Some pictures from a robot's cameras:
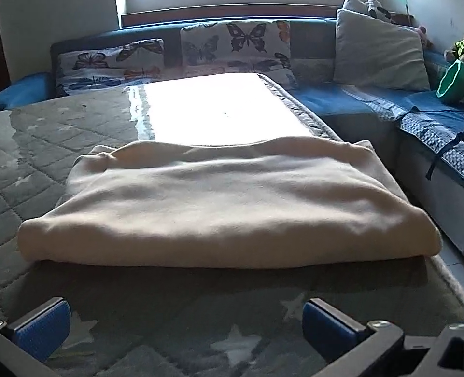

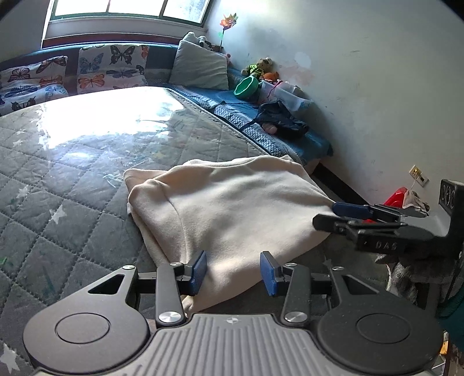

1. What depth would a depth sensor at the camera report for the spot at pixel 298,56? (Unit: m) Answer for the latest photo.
I'd say 1.61 m.
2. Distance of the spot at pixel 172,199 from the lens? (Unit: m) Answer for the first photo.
0.25 m or so.
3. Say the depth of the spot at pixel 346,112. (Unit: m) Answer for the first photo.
Its depth is about 1.50 m.
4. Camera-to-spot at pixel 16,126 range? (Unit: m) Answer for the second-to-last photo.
It's roughly 0.53 m from the lens.
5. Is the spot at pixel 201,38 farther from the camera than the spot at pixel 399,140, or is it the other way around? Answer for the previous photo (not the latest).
The spot at pixel 201,38, it's more distant.
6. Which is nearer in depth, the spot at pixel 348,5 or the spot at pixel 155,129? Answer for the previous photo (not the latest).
The spot at pixel 155,129, by the look of it.
